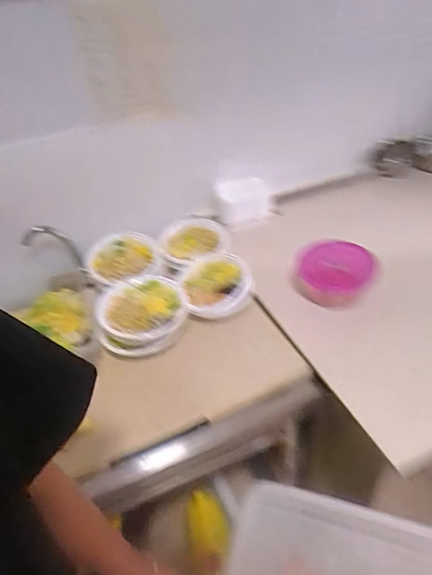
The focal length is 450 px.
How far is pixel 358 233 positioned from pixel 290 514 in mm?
920

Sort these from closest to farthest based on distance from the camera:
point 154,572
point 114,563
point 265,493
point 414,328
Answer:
point 265,493
point 114,563
point 154,572
point 414,328

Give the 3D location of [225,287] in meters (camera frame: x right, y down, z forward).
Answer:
(0.020, -0.001, 0.926)

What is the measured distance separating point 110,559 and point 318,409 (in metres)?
0.406

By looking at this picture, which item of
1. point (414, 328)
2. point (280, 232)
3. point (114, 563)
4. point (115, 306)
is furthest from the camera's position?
point (280, 232)

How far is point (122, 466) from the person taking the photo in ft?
2.350

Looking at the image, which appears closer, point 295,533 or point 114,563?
point 295,533

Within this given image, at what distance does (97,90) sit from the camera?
97.1 centimetres

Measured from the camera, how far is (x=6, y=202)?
3.077ft

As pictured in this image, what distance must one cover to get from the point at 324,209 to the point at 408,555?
101.0cm

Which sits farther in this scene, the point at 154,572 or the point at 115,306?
the point at 115,306

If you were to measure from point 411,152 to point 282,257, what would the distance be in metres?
0.532

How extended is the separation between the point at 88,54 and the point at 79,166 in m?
0.280

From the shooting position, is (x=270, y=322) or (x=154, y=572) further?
(x=270, y=322)

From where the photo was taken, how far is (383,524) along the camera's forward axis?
0.822 ft

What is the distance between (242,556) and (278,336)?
1.839ft

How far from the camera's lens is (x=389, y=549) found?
246mm

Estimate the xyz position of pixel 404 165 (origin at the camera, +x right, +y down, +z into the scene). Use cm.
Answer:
(55.3, -36.0, 130.5)

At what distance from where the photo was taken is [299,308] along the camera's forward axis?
96.8 centimetres

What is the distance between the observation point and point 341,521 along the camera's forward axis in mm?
264

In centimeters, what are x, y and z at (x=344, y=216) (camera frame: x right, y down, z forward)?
(32.9, -18.4, 114.3)

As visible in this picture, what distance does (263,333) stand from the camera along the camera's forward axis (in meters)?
0.877

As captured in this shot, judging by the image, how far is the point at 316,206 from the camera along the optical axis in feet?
3.865
